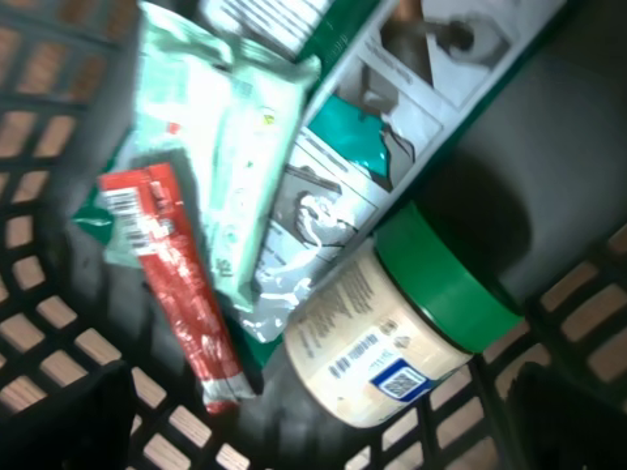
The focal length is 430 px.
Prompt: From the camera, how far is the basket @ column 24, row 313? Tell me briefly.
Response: It's about 229 millimetres away.

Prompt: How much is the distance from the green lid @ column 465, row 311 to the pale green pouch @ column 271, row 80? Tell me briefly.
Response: The distance is about 121 millimetres.

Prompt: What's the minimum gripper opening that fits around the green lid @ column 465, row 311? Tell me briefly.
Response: It's about 22 millimetres across.

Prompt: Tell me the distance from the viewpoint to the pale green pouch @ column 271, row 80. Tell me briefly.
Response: It's about 179 millimetres away.

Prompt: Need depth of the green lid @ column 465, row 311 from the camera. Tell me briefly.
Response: Looks like 152 millimetres.

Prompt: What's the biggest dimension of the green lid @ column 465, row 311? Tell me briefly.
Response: 61 millimetres end to end.

